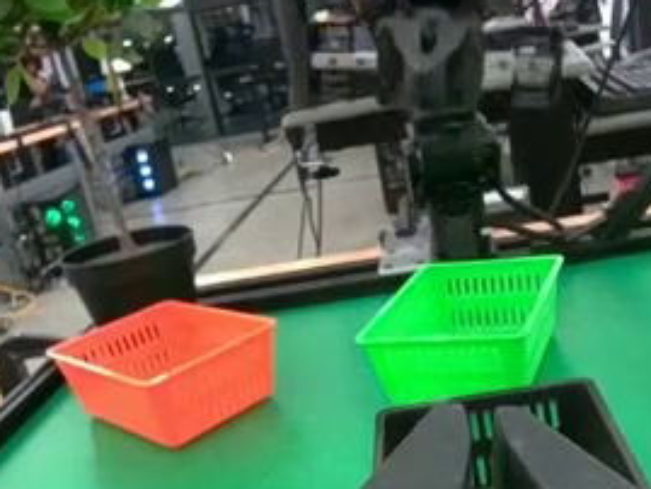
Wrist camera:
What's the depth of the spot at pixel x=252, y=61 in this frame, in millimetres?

4860 millimetres

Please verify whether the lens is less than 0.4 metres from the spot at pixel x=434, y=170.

No

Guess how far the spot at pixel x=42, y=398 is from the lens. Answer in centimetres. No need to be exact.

68 centimetres

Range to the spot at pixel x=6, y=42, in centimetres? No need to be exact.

62 centimetres

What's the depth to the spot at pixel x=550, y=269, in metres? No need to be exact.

0.58 metres

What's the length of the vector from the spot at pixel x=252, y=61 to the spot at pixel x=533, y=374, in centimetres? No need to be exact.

453 centimetres

